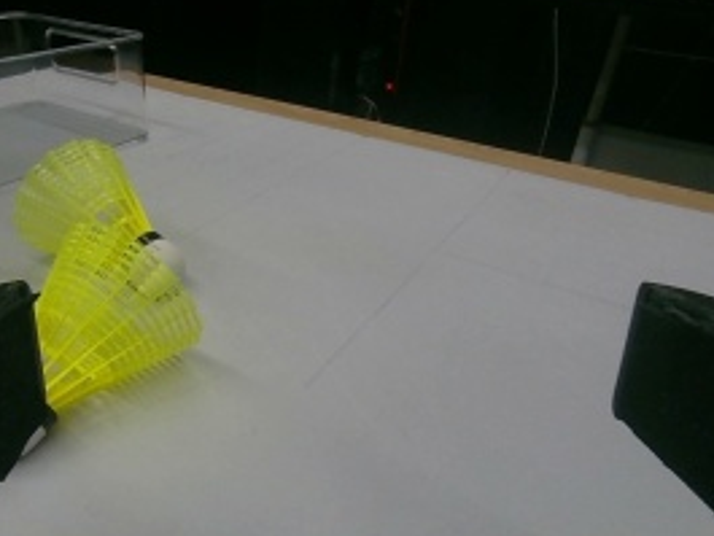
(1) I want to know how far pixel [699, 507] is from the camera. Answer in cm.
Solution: I'd say 19.7 cm.
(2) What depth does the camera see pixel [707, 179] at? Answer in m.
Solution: About 1.337 m.
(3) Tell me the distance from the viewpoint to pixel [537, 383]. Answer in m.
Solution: Depth: 0.240 m.
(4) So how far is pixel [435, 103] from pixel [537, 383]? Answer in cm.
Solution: They're about 144.5 cm apart.
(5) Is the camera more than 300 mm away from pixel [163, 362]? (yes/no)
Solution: no
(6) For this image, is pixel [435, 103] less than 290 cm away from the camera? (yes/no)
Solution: yes
